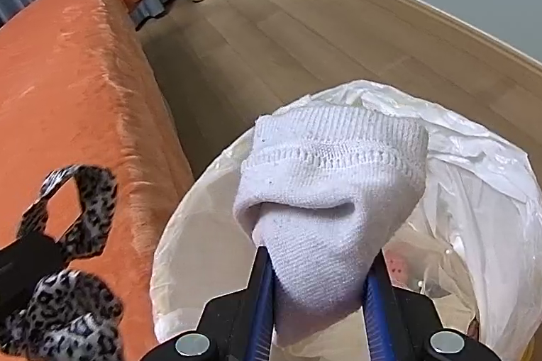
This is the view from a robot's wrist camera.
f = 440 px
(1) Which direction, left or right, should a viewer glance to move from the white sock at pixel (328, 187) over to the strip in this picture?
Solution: Left.
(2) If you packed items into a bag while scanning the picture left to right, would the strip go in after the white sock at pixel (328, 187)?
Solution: No.
